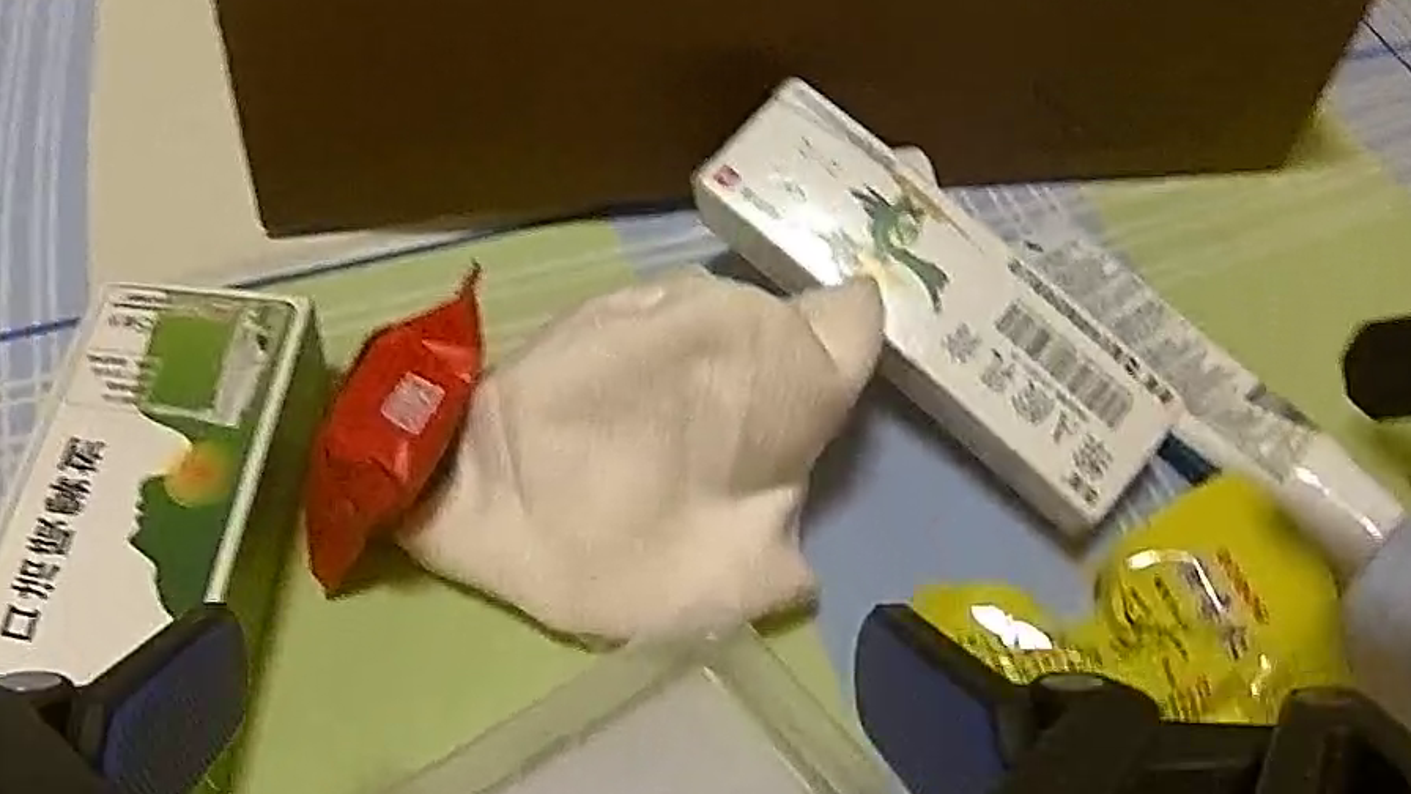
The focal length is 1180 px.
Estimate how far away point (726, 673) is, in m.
0.24
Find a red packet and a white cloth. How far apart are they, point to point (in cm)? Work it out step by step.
Red packet: at (397, 430), depth ≈ 23.6 cm
White cloth: at (649, 448), depth ≈ 23.6 cm
Offset across the image ≈ 5.1 cm
Depth offset = 23.6 − 23.6 = 0.0 cm
Total distance = √(offset across the image² + depth offset²) = √(5.1² + 0.0²) = 5.1 cm
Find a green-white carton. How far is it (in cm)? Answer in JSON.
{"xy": [129, 495], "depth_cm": 23.1}
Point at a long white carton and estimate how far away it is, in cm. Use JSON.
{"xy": [931, 298], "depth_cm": 26.2}
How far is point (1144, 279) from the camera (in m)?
0.31
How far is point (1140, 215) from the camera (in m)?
0.34
